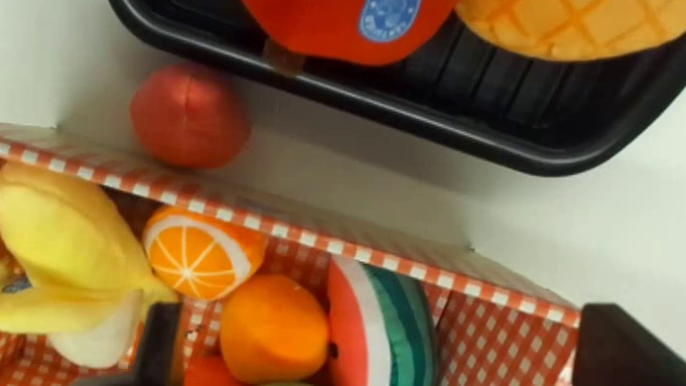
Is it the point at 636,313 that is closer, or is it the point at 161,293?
the point at 161,293

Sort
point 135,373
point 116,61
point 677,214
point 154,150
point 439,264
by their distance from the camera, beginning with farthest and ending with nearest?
point 677,214 → point 116,61 → point 154,150 → point 439,264 → point 135,373

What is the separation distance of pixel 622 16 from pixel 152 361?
20.4 centimetres

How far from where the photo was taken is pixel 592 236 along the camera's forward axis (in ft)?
1.242

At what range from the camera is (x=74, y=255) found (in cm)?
29.4

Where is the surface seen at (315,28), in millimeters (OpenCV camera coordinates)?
(-9, -50, 228)

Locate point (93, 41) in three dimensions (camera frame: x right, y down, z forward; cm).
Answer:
(-11.7, -7.2, 33.4)

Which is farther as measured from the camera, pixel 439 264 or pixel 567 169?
pixel 567 169

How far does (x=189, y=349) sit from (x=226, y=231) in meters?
0.089

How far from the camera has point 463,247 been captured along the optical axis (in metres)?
0.376

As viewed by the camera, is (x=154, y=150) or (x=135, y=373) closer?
(x=135, y=373)

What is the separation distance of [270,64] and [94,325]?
0.139 m

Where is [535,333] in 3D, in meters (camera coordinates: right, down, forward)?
(0.073, 0.055, 0.293)

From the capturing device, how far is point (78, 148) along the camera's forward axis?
28.8 cm

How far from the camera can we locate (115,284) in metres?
0.315

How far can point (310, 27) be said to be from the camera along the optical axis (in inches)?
8.96

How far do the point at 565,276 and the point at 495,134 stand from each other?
0.320ft

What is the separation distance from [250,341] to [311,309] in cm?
3.2

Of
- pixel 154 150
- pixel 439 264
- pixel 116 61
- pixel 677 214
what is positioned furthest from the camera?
pixel 677 214

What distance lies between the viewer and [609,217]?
14.79 inches

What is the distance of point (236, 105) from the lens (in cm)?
31.7

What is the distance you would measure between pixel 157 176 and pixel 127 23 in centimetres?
7.3

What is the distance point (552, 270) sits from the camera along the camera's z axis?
0.384 metres
